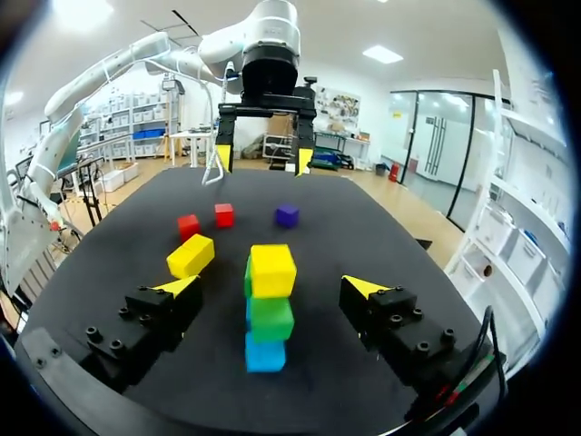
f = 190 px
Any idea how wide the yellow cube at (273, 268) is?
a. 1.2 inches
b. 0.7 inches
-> a. 1.2 inches
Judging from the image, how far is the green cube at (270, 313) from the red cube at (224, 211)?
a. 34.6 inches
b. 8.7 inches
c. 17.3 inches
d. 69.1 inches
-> b. 8.7 inches
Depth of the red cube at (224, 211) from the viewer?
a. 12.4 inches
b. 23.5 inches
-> a. 12.4 inches
